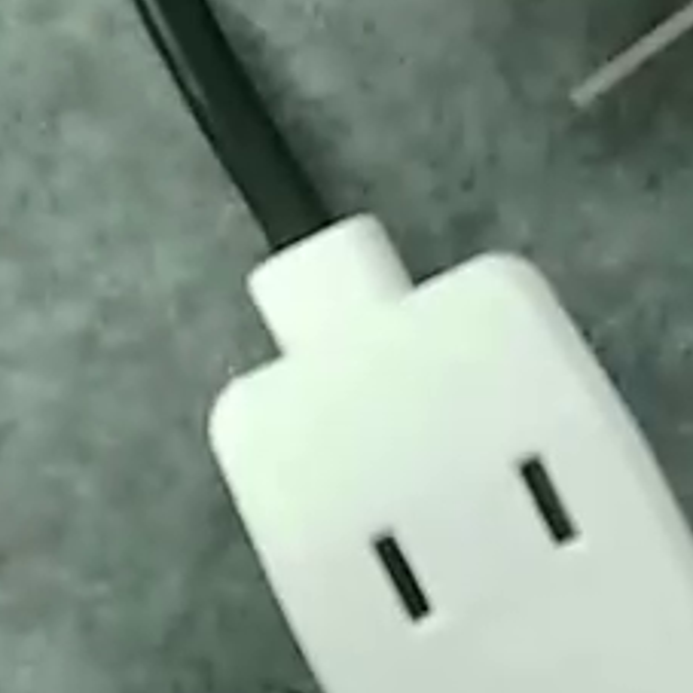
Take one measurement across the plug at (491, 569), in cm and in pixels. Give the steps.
Physical size ~ 2.4 cm
Edge pixels: (312, 662), (664, 481)
Size in pixels = sqrt((664 - 312)**2 + (662 - 481)**2) = 396 px
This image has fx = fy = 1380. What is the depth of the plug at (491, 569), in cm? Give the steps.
Depth = focal length * physical size / size in pixels = 1380 * 2.4 / 396 = 8.4 cm
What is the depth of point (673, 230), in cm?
9.8
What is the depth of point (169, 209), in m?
0.093
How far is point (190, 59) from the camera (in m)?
0.089
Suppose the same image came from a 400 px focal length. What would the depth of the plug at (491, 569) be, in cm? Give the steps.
Depth = focal length * physical size / size in pixels = 400 * 2.4 / 396 = 2.4 cm
